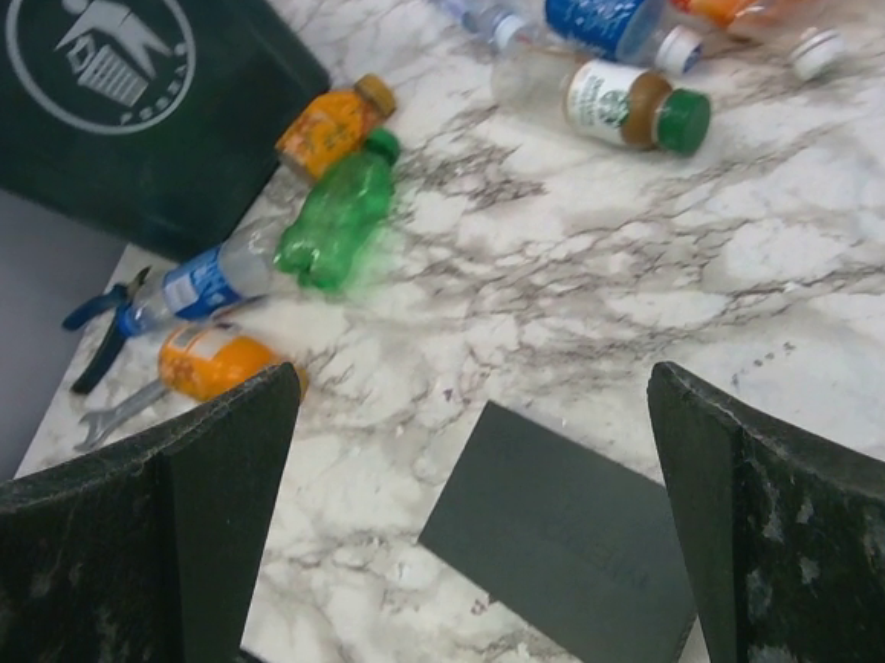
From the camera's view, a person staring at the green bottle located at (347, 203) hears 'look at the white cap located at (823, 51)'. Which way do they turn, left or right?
Right.
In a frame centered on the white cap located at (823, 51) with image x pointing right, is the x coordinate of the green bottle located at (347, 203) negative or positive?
Negative.
